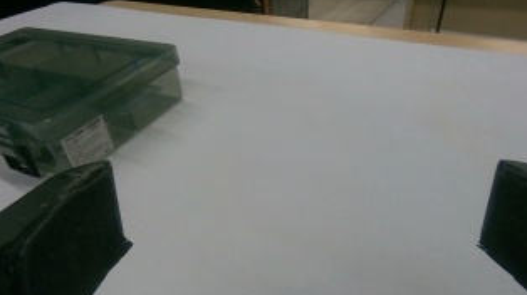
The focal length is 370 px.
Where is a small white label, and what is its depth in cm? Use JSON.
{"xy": [88, 146], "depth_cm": 25.0}
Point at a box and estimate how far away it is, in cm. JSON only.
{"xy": [44, 94], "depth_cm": 25.4}
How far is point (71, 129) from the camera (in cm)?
23.5
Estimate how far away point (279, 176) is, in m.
0.24
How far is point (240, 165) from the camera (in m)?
0.25
